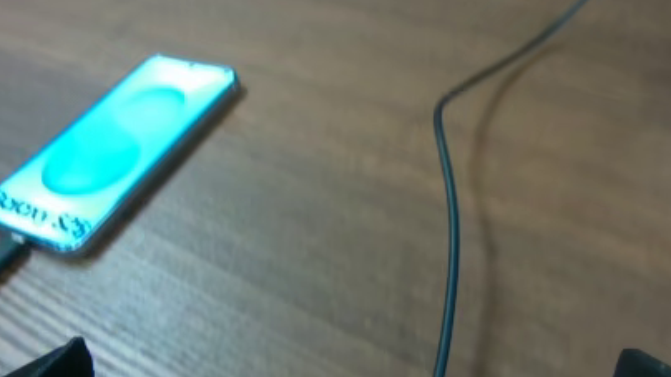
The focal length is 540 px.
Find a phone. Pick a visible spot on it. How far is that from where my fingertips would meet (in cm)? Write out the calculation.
Where the fingertips would meet: pixel (350, 374), depth ≈ 9.5 cm
Phone: pixel (55, 201), depth ≈ 25.7 cm
Ahead = object depth − fingertip depth = 25.7 − 9.5 = 16.2 cm
Right of the fingertips ≈ -14.2 cm
Down from the fingertips ≈ -2.3 cm
Total distance = √(ahead² + right² + down²) = √(16.2² + (-14.2)² + (-2.3)²) = 21.7 cm
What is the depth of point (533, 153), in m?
0.279
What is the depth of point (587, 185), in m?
0.262
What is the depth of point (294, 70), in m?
0.342
